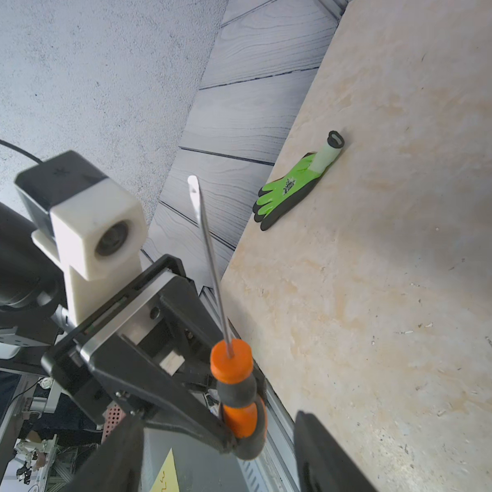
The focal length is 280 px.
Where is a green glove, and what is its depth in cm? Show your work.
Position in the image: (294, 186)
Edges: (253, 218), (344, 140)
Size in pixels = sqrt((344 - 253)^2 + (218 - 140)^2) = 120 px
True size ≈ 23.3 cm
Distance = focal length * true size / size in pixels = 280 * 23.3 / 120 = 54.4 cm
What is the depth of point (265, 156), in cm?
69.7
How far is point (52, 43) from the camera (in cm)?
58.5
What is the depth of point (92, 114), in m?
0.647
